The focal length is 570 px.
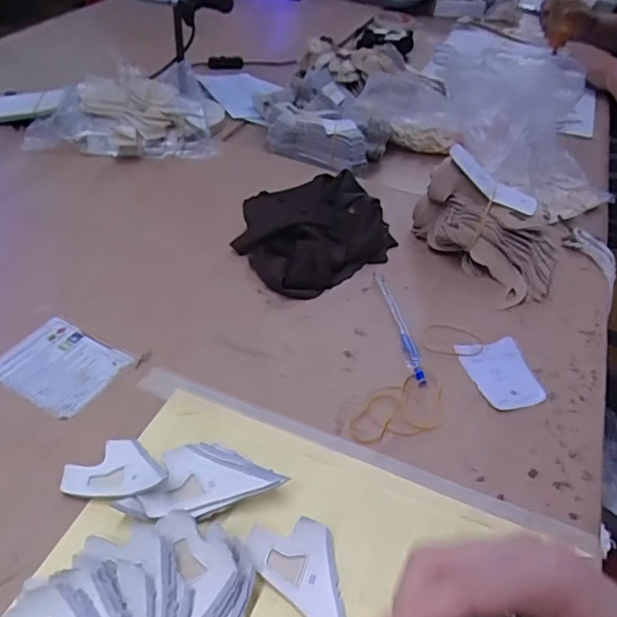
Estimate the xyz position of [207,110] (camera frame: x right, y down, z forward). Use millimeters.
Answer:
(-144, -283, 809)

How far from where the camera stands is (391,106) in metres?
0.879

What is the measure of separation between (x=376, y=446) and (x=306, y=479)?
0.190 feet

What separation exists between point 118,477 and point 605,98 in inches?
44.25

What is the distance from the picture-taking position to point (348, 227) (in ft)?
1.912

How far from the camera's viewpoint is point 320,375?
1.518 ft

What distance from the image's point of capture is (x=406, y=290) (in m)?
0.545

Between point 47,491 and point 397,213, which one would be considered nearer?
point 47,491

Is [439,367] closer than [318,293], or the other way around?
[439,367]

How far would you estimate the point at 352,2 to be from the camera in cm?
136.8

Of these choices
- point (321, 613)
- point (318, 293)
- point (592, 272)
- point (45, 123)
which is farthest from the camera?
point (45, 123)

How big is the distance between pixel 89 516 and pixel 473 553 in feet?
0.799

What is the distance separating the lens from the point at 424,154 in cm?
84.1

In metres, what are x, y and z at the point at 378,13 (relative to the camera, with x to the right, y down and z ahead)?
(0.167, -0.698, 1.340)

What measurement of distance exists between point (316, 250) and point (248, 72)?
568 millimetres

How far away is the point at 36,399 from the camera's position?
1.373 feet

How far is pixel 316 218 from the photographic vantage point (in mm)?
583

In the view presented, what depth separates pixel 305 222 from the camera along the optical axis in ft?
1.866

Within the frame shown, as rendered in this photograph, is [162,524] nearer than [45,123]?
Yes

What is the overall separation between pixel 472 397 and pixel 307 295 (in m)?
0.172

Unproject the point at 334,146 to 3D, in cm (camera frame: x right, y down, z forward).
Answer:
(3.3, -20.9, 73.2)

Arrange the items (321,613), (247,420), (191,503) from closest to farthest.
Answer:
1. (321,613)
2. (191,503)
3. (247,420)

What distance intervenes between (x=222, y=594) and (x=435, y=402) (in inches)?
8.64
